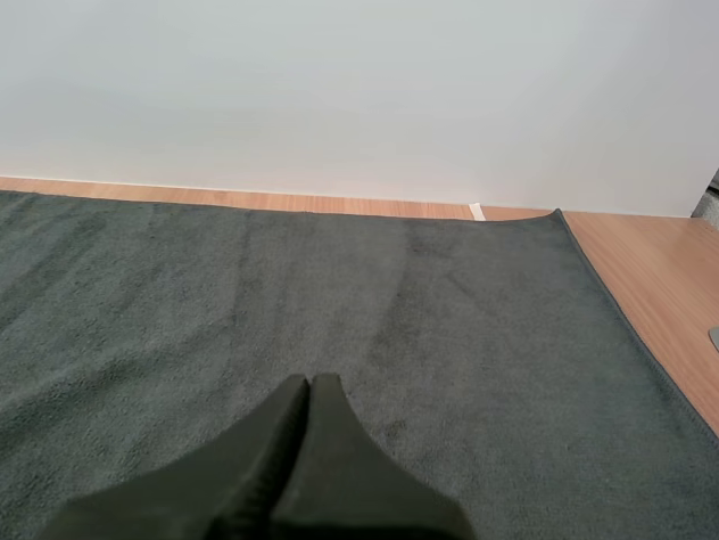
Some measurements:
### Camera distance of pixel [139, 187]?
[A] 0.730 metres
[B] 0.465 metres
[B]

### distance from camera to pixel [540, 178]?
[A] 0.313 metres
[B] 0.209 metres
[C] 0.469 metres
[C]

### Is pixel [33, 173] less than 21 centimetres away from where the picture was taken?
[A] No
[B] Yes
[A]

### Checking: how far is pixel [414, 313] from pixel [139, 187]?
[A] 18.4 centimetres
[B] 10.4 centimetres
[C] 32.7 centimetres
[C]

